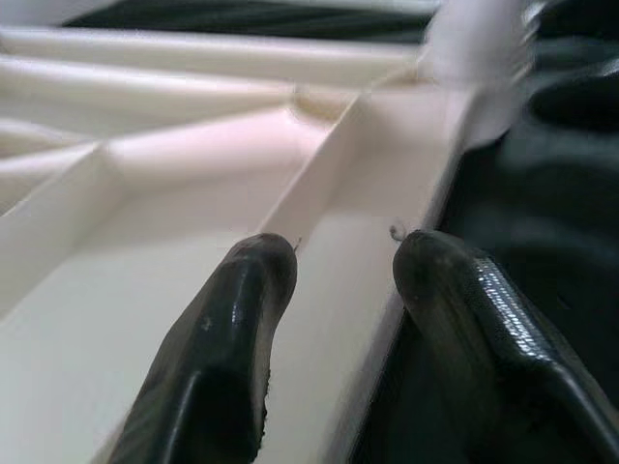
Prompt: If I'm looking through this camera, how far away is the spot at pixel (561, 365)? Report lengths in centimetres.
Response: 5.7

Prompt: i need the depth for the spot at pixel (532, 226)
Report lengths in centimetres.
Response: 19.7

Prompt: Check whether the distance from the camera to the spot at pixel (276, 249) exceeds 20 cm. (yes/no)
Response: no

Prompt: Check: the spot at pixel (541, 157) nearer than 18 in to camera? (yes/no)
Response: yes

